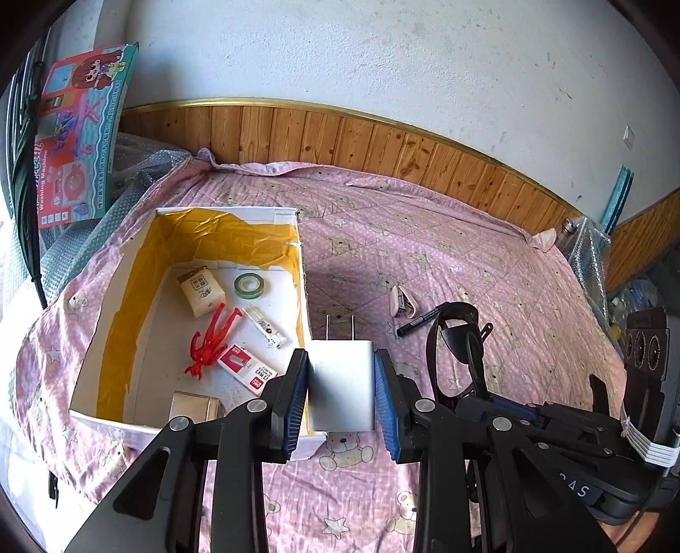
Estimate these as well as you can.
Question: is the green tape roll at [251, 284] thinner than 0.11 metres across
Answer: yes

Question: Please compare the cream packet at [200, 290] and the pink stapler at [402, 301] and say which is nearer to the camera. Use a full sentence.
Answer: From the camera's viewpoint, the closer of the cream packet at [200, 290] and the pink stapler at [402, 301] is the cream packet.

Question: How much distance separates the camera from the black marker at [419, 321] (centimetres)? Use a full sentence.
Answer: The black marker at [419, 321] appears at a camera distance of 41.1 centimetres.

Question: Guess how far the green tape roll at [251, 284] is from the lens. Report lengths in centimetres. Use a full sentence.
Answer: The green tape roll at [251, 284] has a depth from the camera of 39.9 centimetres.

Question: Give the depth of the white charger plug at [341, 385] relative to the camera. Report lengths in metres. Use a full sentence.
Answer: The distance from the camera to the white charger plug at [341, 385] is 0.111 metres.

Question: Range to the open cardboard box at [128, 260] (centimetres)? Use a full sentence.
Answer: The open cardboard box at [128, 260] sits 24.5 centimetres from the camera.

